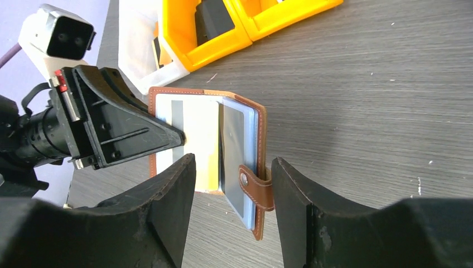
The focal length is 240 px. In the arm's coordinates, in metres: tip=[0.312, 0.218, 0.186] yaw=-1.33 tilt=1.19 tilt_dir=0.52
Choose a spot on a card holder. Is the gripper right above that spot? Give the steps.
Card holder: at (255, 182)
Where the gripper would land: (251, 165)
Error right in the picture ≈ 0.005 m
Error up in the picture ≈ -0.013 m
Picture right, in the arm's axes = (cos(yaw), sin(yaw)) = (cos(-1.33), sin(-1.33)) = (0.238, -0.971)
Picture up, in the arm's axes = (-sin(yaw), cos(yaw)) = (0.971, 0.238)
Move = error right × picture right + error up × picture up = 0.005 × (0.238, -0.971) + (-0.013) × (0.971, 0.238) = (-0.011, -0.008) m
New position = tip + move = (0.312, 0.218) + (-0.011, -0.008) = (0.301, 0.210) m
Length of the move = √((-0.011)² + (-0.008)²) = 0.014 m
Lined up (within 0.02 m)? 0.014 < 0.02, so yes
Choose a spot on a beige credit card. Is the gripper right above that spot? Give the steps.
Beige credit card: at (188, 111)
Where the gripper would land: (251, 165)
Error right in the picture ≈ -0.074 m
Error up in the picture ≈ 0.053 m
Picture right, in the arm's axes = (cos(yaw), sin(yaw)) = (cos(-1.33), sin(-1.33)) = (0.238, -0.971)
Picture up, in the arm's axes = (-sin(yaw), cos(yaw)) = (0.971, 0.238)
Move = error right × picture right + error up × picture up = -0.074 × (0.238, -0.971) + 0.053 × (0.971, 0.238) = (0.034, 0.084) m
New position = tip + move = (0.312, 0.218) + (0.034, 0.084) = (0.346, 0.302) m
Length of the move = √(0.034² + 0.084²) = 0.091 m
Lined up (within 0.02 m)? 0.091 ≥ 0.02, so no
